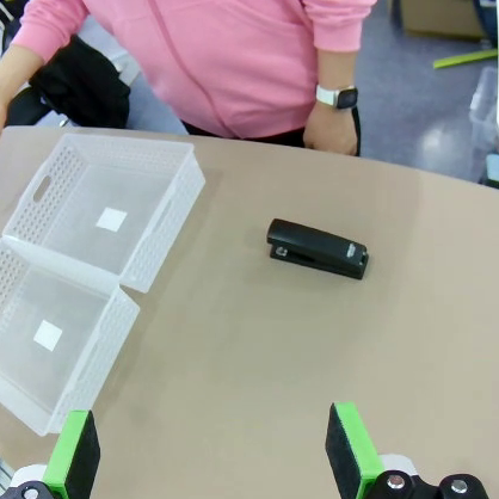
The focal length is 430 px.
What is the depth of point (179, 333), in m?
0.548
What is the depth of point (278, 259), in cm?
53.3
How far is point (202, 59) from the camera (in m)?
0.567
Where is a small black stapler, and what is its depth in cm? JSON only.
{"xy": [299, 244], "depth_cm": 47.5}
